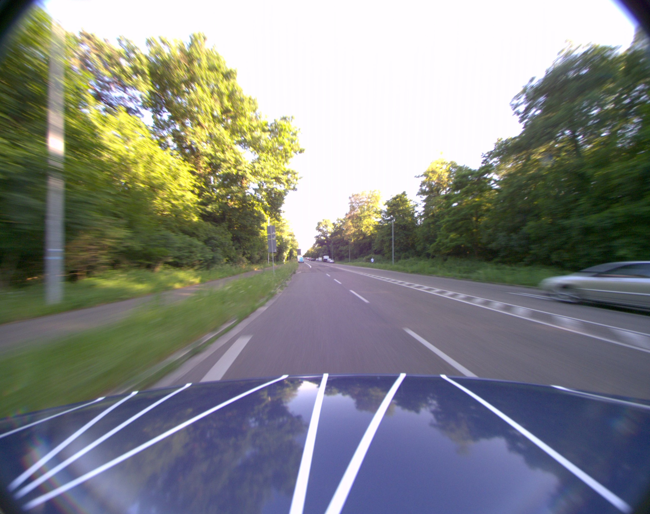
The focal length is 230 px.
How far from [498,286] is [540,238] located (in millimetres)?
8705

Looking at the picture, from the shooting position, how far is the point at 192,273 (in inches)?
538

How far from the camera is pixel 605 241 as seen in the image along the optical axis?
546 inches

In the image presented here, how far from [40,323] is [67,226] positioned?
2.61 metres

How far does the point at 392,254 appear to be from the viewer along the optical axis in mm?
47504

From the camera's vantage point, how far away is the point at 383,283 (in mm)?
13477

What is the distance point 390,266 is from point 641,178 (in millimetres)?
22486

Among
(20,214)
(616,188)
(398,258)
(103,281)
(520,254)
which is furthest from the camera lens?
(398,258)

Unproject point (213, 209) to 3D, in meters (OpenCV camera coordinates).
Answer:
(-9.88, -4.36, 20.05)

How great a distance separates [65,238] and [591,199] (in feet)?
85.0

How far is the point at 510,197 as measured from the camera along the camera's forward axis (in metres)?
18.8

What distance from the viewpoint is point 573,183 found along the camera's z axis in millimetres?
16376

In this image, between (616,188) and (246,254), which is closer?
(616,188)

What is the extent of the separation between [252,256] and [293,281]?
1483cm

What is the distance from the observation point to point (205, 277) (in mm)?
14578

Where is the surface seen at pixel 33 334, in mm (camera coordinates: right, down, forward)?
(-6072, 1546, 4727)

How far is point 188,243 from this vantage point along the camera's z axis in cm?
1464

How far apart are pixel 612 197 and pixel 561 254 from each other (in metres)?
4.44

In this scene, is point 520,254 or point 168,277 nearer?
point 168,277

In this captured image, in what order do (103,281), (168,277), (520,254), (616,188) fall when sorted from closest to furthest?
(103,281), (168,277), (616,188), (520,254)

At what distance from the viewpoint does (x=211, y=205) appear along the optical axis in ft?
73.5

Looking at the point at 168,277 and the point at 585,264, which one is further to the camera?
the point at 585,264

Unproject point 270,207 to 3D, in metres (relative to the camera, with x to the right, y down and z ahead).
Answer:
(-6.07, -5.73, 25.06)
